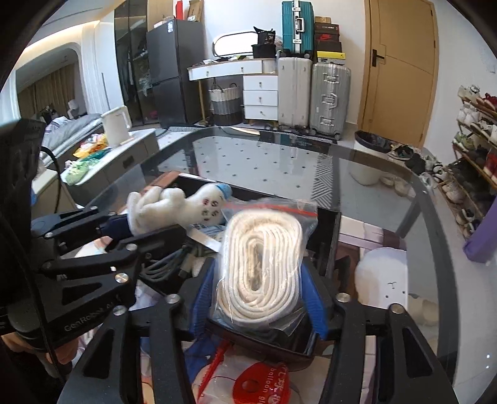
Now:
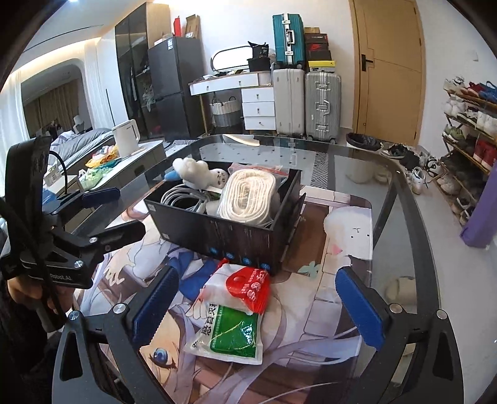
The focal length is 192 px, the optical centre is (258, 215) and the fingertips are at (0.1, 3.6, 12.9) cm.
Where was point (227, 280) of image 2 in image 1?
[233, 389]
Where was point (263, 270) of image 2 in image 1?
[283, 371]
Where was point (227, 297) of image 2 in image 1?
out of view
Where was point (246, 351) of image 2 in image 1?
out of view
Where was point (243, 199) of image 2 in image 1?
[254, 271]
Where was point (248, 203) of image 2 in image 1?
[264, 278]
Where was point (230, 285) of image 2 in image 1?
[239, 399]
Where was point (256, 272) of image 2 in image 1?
[272, 375]
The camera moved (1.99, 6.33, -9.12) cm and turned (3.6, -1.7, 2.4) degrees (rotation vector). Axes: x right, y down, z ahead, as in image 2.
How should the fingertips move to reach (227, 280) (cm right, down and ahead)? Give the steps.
Same point in image 1: (233, 389)
Lens distortion: too large to triangulate
Estimated depth ~ 17.3 cm
Right of the camera ~ -2.9 cm
Down from the camera ~ 6.2 cm
Offset = (right, down, depth) - fingertips = (-2.9, 6.2, 17.3) - (0.1, 3.6, 12.9) = (-3.0, 2.6, 4.4) cm
Is that point where the fingertips would close? no
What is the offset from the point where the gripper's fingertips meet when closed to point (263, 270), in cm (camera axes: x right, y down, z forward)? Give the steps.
Same point in image 1: (283, 371)
Lens distortion: too large to triangulate
Estimated depth ~ 18.8 cm
Right of the camera ~ 0.6 cm
Down from the camera ~ 5.5 cm
Offset = (right, down, depth) - fingertips = (0.6, 5.5, 18.8) - (0.1, 3.6, 12.9) = (0.5, 1.9, 5.9) cm
Is that point where the fingertips would close? no
